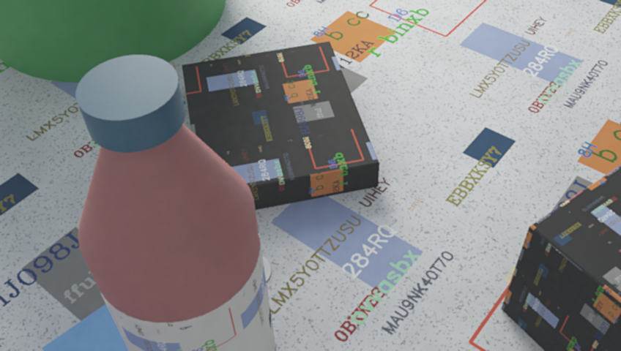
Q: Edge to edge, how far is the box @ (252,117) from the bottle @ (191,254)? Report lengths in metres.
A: 0.08 metres
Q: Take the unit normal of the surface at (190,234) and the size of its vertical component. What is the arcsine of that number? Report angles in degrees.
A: 25 deg
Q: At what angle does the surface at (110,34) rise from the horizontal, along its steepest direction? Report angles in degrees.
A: 82 deg
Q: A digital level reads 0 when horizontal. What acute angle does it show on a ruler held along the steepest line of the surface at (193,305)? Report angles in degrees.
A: 90 deg
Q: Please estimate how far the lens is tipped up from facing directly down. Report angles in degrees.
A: 43 deg
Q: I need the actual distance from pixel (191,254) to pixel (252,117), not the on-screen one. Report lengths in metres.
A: 0.24 metres
